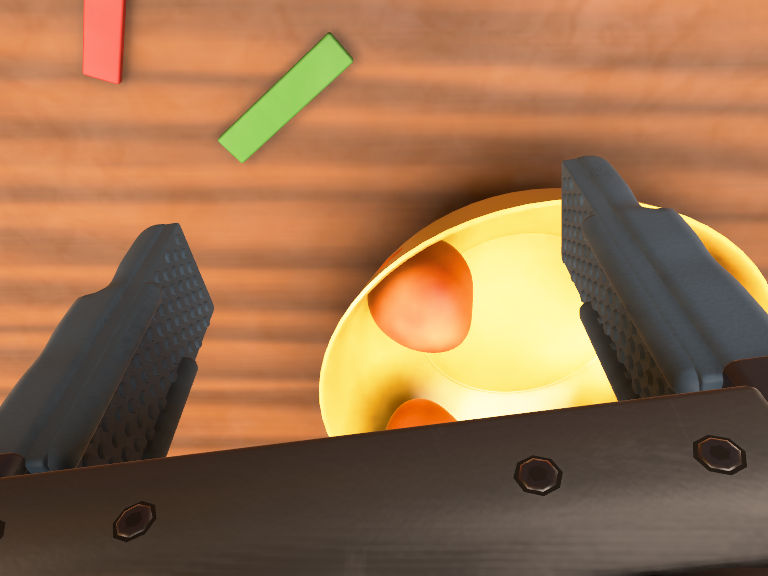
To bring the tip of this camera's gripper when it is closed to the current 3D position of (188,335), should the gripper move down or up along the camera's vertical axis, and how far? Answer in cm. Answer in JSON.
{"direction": "down", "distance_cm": 2.4}

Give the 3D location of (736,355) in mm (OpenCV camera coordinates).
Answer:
(48, 9, 80)

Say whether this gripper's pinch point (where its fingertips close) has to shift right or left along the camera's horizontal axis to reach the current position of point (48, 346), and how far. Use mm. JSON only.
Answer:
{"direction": "left", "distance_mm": 61}

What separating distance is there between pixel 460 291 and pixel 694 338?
0.322 metres

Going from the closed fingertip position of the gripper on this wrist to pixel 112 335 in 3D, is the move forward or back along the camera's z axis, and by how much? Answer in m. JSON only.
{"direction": "back", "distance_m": 0.041}

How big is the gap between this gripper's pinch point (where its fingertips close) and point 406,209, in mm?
351

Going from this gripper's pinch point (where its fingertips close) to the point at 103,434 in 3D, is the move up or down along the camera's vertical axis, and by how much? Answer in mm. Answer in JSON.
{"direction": "down", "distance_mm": 39}

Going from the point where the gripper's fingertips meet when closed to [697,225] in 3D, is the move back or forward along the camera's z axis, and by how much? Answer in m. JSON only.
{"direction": "forward", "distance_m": 0.230}

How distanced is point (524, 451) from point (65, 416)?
0.074 meters

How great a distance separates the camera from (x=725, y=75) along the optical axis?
1.434ft

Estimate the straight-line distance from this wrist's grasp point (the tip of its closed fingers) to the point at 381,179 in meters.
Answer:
0.339

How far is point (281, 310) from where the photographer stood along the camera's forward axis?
560 mm

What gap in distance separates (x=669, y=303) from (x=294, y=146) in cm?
40.7

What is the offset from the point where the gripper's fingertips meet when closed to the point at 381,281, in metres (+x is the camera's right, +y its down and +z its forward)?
(0.001, 0.008, 0.268)

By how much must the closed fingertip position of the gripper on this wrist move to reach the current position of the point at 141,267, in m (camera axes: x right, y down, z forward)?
(-0.052, 0.008, -0.021)

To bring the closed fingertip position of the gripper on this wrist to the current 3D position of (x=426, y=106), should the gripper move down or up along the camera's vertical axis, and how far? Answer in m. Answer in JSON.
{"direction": "up", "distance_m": 0.125}

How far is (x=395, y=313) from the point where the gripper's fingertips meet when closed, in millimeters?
262

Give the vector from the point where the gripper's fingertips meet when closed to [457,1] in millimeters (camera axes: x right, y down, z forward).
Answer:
(53, -185, 254)

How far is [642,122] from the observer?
1.500 ft

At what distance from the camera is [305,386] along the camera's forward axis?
2.030ft
